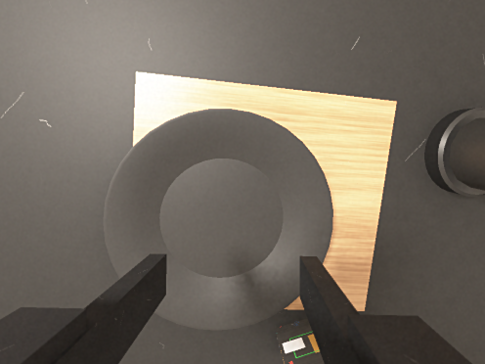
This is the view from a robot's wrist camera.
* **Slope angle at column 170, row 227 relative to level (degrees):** 0
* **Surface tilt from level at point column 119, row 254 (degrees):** 20
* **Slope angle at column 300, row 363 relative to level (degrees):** 90
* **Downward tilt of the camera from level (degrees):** 79
